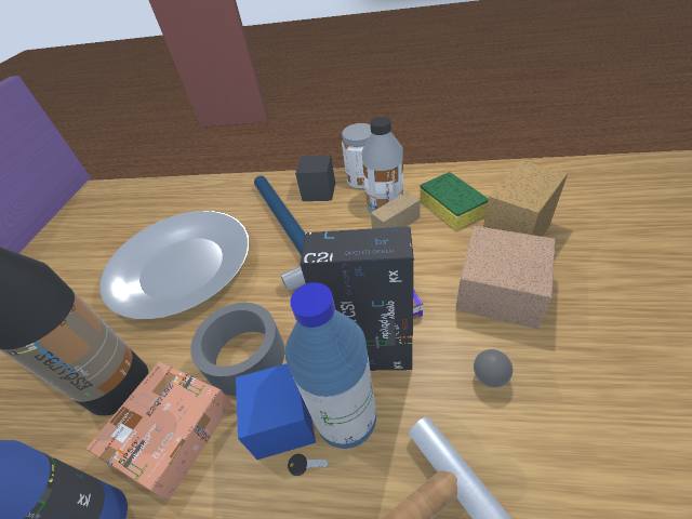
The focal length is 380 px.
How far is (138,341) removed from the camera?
20.48 inches

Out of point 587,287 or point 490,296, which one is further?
point 587,287

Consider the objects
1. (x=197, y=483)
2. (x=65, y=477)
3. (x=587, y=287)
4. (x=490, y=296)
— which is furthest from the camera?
(x=587, y=287)

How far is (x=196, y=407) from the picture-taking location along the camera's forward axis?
403 millimetres

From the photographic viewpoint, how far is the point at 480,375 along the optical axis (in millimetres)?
405

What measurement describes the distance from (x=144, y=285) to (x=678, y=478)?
2.204 ft

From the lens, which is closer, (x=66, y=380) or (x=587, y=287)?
(x=66, y=380)

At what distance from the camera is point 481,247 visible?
480 mm

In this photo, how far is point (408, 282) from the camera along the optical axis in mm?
332

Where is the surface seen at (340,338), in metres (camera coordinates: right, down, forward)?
(-0.004, 0.059, 0.284)

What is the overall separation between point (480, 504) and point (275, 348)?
0.253m

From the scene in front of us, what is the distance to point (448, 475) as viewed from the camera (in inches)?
13.56

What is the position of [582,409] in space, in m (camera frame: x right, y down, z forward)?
(0.243, 0.154, 0.393)

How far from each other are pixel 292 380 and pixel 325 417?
0.062 m

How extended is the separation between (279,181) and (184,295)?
0.978 ft

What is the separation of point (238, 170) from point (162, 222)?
1.642m

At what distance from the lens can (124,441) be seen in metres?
0.386

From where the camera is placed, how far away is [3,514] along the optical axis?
264 millimetres

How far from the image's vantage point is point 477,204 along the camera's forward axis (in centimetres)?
58.1

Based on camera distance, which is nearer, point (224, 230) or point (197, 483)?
point (197, 483)

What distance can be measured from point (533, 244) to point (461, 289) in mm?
107

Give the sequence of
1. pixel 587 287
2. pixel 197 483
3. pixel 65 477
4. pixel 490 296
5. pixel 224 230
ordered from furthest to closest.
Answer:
pixel 224 230
pixel 587 287
pixel 490 296
pixel 197 483
pixel 65 477

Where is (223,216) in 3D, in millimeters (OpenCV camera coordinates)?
(-210, -73, 654)
